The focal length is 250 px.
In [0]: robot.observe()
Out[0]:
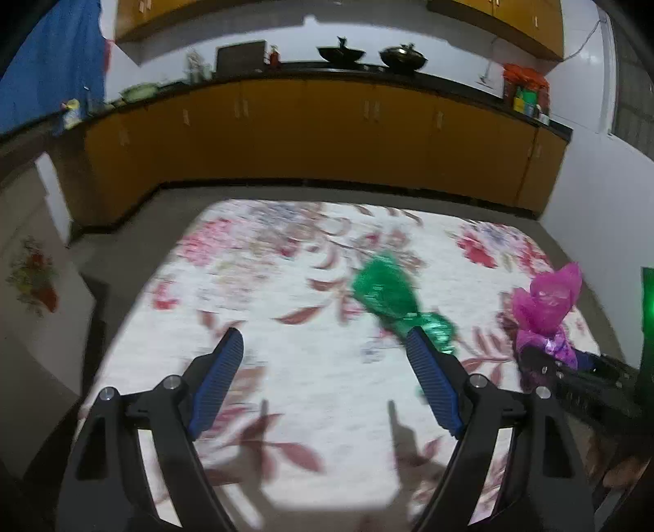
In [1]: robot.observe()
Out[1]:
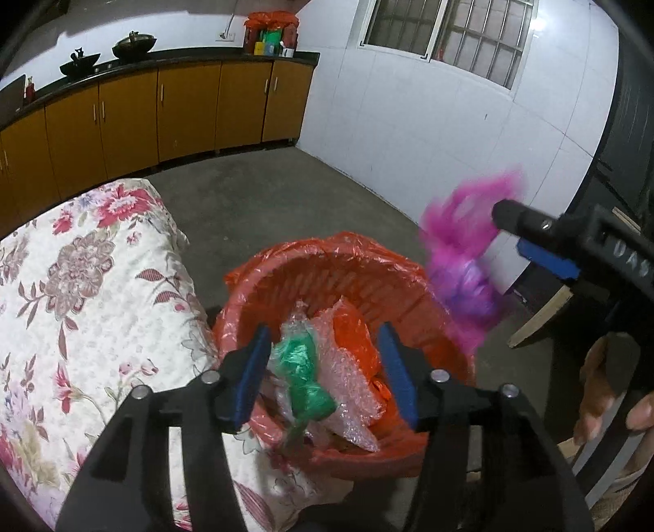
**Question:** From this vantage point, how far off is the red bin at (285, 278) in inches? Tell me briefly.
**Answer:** Roughly 12.2 inches.

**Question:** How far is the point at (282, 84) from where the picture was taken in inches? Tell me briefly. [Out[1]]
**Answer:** About 58.0 inches.

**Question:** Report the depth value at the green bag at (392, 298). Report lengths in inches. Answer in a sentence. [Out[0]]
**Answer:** It's 7.7 inches away.

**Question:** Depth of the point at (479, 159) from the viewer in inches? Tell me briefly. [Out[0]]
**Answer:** About 51.0 inches from the camera.

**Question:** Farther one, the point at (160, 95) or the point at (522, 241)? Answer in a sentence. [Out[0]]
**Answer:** The more distant is the point at (160, 95).

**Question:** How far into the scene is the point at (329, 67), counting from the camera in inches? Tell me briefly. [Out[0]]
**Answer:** 50.2 inches.

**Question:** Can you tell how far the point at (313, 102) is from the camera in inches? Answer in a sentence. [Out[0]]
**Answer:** It's about 47.0 inches away.

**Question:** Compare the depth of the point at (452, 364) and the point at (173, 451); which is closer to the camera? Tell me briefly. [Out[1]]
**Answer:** The point at (173, 451), it seems.

